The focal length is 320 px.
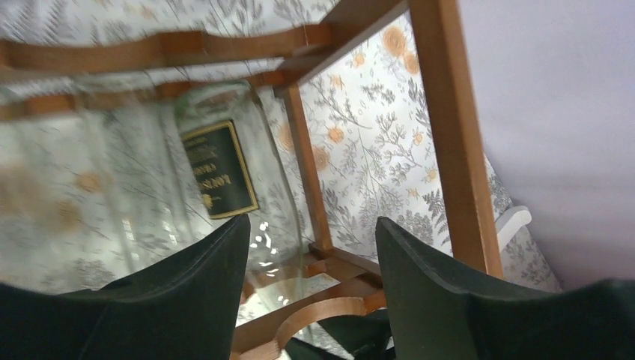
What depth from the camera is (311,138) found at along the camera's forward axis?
0.393 m

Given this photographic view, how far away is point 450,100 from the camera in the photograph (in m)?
0.157

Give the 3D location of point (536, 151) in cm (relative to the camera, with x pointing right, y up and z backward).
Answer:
(31.1, 4.5, -45.6)

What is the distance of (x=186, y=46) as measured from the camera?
195 millimetres

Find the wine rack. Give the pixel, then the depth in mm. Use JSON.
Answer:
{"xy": [449, 135], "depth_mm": 162}

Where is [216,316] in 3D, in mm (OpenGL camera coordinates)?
(-32, -42, -101)

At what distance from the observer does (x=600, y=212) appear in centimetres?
44.9

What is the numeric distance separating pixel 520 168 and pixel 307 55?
0.406 meters

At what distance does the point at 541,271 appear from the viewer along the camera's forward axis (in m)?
0.588

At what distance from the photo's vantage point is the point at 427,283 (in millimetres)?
82

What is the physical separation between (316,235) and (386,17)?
0.804ft

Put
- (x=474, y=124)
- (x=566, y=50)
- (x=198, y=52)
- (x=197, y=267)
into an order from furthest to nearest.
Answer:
(x=566, y=50) → (x=198, y=52) → (x=474, y=124) → (x=197, y=267)

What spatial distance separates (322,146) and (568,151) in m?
0.327

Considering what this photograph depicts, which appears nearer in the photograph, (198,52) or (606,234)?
(198,52)

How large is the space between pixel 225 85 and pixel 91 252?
201mm

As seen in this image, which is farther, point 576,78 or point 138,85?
point 576,78

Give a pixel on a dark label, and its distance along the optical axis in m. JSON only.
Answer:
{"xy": [221, 169], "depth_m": 0.276}

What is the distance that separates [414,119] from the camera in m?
0.461

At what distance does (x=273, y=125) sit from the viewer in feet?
1.221
